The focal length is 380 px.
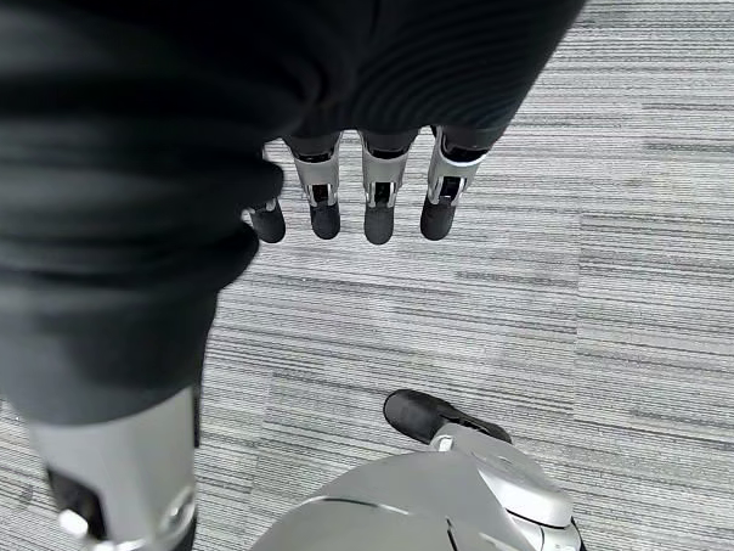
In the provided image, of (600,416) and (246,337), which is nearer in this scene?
(600,416)

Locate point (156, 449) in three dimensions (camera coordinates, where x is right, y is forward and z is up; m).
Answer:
(-0.035, 0.061, -0.029)

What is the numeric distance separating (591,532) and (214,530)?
1.809ft

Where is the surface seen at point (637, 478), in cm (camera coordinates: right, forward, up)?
(35.6, 51.2, -26.8)

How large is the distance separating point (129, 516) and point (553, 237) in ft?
2.07

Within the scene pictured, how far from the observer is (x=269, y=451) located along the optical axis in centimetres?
60.0

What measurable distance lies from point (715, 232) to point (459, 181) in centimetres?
62.6

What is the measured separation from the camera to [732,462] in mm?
500

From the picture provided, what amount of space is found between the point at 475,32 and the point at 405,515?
16.3 cm

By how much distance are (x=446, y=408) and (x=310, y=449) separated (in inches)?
9.15

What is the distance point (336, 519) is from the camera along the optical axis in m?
0.15

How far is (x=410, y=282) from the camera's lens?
61.5 centimetres

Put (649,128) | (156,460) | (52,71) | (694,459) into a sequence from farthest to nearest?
(649,128) > (694,459) > (156,460) > (52,71)

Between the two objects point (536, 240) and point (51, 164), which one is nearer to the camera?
point (51, 164)

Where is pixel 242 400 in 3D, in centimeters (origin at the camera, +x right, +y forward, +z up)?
(-20.6, 61.9, -20.7)

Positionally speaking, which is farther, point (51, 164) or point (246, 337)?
point (246, 337)

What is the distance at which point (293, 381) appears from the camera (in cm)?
61.2

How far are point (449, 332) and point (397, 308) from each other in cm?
8.6

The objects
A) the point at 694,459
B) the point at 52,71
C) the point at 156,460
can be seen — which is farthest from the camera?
the point at 694,459

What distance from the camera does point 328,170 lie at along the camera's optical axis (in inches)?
5.81

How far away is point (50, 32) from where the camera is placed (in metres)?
0.04

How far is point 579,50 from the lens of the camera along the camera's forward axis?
2.153ft

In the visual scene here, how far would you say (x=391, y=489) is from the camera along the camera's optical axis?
17.8 centimetres
